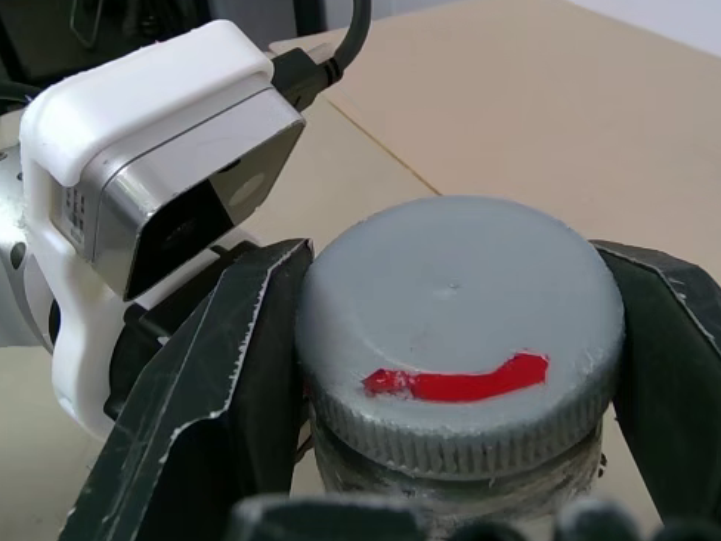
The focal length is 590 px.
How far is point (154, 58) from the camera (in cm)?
10.6
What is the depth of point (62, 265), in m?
0.125
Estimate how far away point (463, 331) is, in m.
0.076
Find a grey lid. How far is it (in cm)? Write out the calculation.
Pixel: (461, 309)
Endpoints: (297, 337), (622, 337)
Apparent size = 622 - 297 = 325 px
True size: about 4.4 cm
Distance from the camera = focal length * true size / apparent size = 590 * 4.4 / 325 = 8.0 cm
